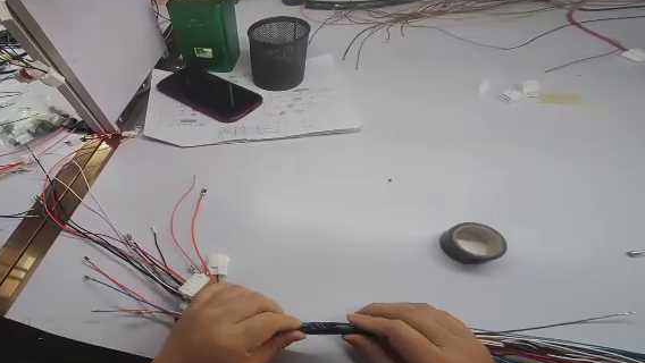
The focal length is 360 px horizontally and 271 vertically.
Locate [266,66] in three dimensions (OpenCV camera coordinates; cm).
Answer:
(-8.6, -23.1, 53.5)

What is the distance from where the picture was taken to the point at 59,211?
376mm

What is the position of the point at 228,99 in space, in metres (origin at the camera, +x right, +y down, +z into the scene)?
(-0.173, -0.202, 0.641)

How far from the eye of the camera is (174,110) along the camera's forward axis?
19.63 inches

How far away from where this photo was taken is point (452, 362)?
0.280 meters

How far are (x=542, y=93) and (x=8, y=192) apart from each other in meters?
0.739

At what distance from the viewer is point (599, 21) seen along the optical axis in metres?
0.691

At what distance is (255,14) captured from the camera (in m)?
0.677

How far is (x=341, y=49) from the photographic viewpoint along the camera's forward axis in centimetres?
62.2

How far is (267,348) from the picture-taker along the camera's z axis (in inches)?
10.86

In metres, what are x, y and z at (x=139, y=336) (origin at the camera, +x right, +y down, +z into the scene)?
(-0.174, 0.201, 0.313)

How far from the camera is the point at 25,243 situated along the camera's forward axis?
0.352m

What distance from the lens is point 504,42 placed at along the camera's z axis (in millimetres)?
647
